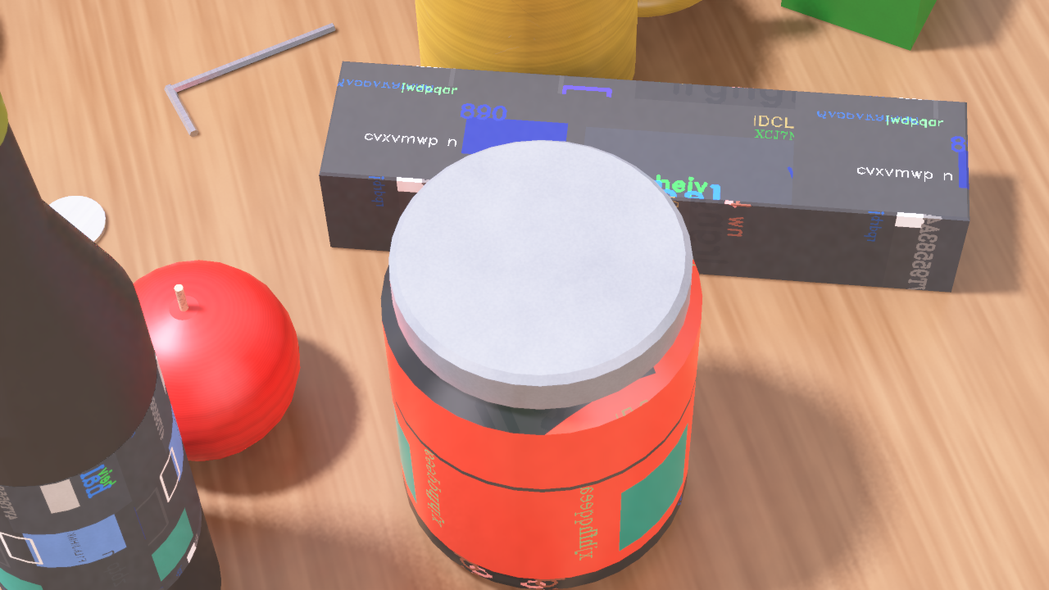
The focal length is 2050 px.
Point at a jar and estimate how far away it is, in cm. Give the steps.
Location: (542, 361)
Opposite edges: (388, 365), (697, 365)
Span in pixels = 697 − 388 = 309 px
Physical span ≈ 8.3 cm
Distance from the camera = focal length × physical span / span in pixels = 2050 × 8.3 / 309 = 55.1 cm
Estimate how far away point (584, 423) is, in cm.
52.8
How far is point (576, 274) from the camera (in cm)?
53.2
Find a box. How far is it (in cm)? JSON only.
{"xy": [700, 146], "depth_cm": 65.0}
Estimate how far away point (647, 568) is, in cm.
60.9
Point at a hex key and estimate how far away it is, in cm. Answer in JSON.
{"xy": [233, 67], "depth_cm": 72.3}
